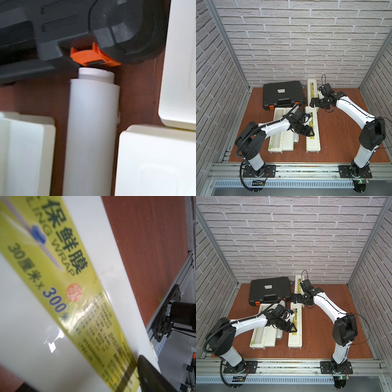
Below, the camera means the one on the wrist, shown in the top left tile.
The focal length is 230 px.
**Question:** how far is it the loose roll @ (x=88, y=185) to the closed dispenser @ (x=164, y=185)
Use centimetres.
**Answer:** Around 11.6 cm

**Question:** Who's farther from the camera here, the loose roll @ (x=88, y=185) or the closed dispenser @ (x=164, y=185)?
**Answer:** The loose roll

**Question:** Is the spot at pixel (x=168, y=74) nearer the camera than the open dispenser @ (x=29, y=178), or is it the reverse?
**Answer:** The spot at pixel (x=168, y=74)

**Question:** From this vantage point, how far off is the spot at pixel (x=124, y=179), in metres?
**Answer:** Around 0.185 m

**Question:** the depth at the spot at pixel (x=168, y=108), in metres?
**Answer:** Around 0.166 m

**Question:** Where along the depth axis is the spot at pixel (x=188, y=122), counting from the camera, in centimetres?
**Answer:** Around 15.6 cm

